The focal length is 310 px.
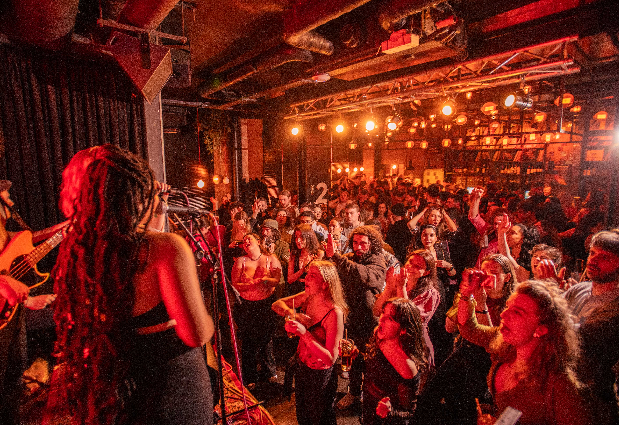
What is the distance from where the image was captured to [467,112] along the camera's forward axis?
10.0 m

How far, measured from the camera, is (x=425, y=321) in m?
2.60

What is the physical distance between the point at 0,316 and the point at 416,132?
1504 centimetres

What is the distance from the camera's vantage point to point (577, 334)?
58.4 inches

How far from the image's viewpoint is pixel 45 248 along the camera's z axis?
7.75 ft

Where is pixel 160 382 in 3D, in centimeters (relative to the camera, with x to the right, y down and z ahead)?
(-55, 63, 116)

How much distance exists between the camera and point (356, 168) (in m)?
13.9

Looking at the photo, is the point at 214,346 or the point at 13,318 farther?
the point at 214,346

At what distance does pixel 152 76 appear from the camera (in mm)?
2262

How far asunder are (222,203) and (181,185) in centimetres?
179

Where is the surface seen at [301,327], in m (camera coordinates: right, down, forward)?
(-0.05, 0.75, 2.05)

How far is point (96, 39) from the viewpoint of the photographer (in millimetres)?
2168

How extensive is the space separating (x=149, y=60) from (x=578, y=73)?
859cm

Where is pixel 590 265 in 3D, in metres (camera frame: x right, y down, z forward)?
(1.86, 0.35, 2.08)

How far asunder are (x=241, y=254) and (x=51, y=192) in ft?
5.97

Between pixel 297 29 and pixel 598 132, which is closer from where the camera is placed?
pixel 297 29

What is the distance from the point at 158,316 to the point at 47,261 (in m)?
2.17

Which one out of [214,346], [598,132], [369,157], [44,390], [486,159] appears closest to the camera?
[44,390]

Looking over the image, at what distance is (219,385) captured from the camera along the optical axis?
1822 millimetres

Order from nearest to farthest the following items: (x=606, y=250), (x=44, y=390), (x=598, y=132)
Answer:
(x=606, y=250) < (x=44, y=390) < (x=598, y=132)

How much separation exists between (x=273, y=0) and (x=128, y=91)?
2006 mm

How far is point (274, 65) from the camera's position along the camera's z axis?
15.0 ft

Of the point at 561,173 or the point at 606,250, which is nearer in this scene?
the point at 606,250
